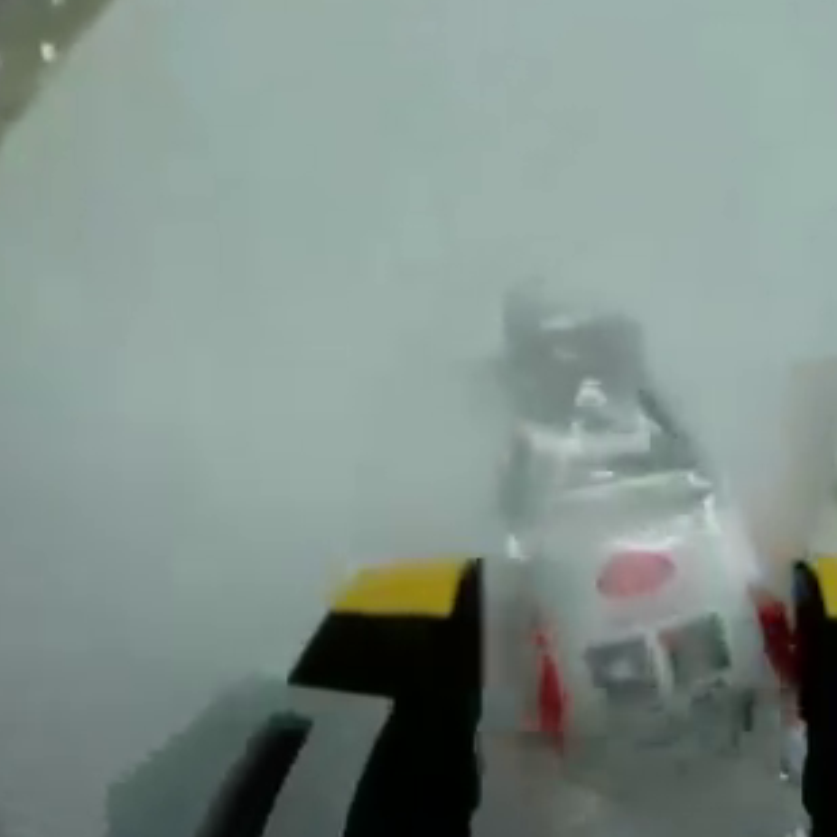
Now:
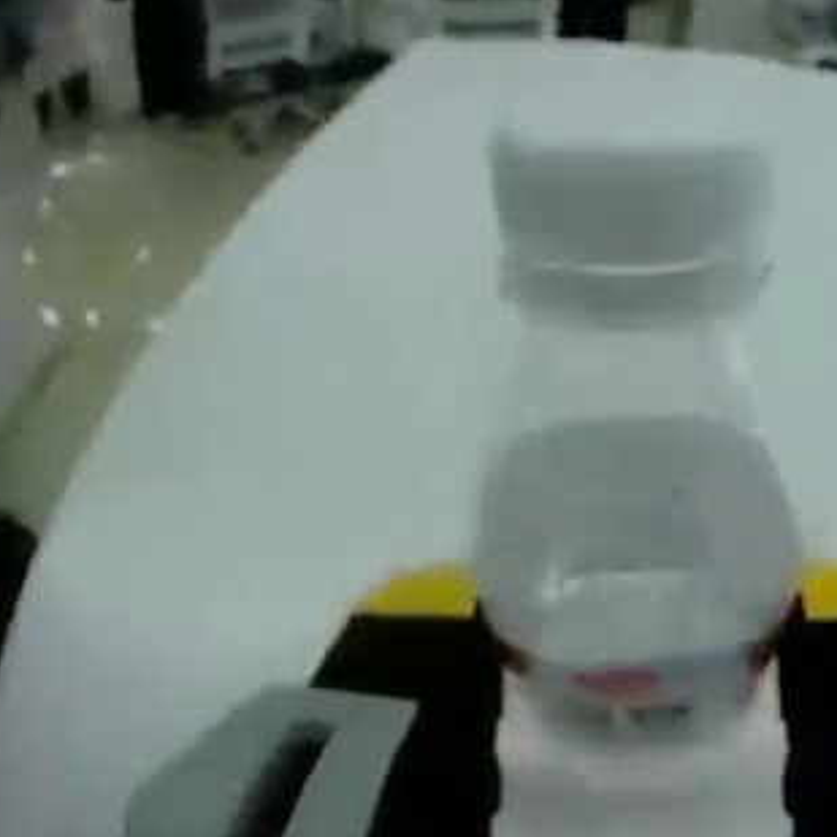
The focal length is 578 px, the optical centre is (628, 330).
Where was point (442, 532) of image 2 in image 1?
[296, 119]
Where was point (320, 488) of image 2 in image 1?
[204, 100]
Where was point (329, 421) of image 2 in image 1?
[226, 50]
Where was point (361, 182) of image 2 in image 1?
out of view
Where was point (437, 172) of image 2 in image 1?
out of view
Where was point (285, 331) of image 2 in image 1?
out of view
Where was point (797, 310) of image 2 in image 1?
out of view
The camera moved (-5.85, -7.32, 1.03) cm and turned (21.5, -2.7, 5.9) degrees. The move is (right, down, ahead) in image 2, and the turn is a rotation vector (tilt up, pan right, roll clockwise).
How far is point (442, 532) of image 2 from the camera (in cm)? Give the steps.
In image 1: (296, 119)
Lens distortion: too large to triangulate
Depth: about 21.0 cm
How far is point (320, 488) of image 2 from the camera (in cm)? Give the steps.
In image 1: (204, 100)
Lens distortion: too large to triangulate
Depth: about 21.6 cm
